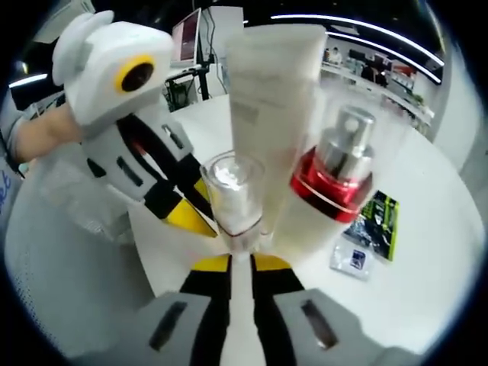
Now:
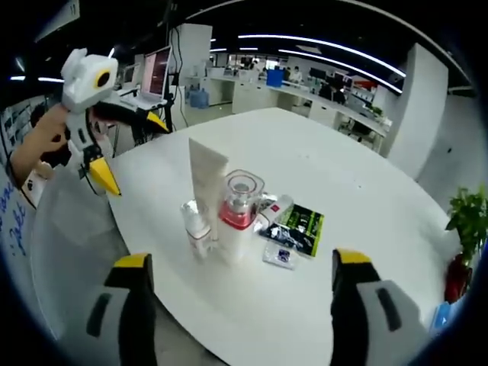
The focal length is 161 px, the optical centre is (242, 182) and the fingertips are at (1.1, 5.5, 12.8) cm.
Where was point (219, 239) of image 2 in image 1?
[280, 229]
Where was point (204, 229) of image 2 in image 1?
[251, 216]
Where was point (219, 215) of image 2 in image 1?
[292, 182]
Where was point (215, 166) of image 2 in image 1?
[292, 56]
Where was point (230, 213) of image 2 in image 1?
[321, 179]
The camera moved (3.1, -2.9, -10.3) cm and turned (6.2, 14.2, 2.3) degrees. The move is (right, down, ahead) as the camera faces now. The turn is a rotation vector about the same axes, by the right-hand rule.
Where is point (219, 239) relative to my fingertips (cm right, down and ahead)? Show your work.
Same point in image 1: (280, 229)
Lens distortion: too large to triangulate
Depth ≈ 20.5 cm
Right of the camera ≈ -3.0 cm
Down from the camera ≈ 7.6 cm
From the fingertips = (right, down, depth) − fingertips = (-3.0, 7.6, 20.5) − (1.1, 5.5, 12.8) = (-4.1, 2.1, 7.7) cm
Between the fingers? no
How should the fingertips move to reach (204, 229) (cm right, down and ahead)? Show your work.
Same point in image 1: (251, 216)
Lens distortion: small
Without the rotation = (251, 216) rotated by (-6.2, -14.2, -2.3) degrees = (212, 236)
Parallax in x = 212 − 204 = 8 px, too small to triangulate
Depth ≈ 19.3 cm
Right of the camera ≈ -4.8 cm
Down from the camera ≈ 6.0 cm
From the fingertips = (right, down, depth) − fingertips = (-4.8, 6.0, 19.3) − (1.1, 5.5, 12.8) = (-5.9, 0.5, 6.5) cm
Between the fingers? no
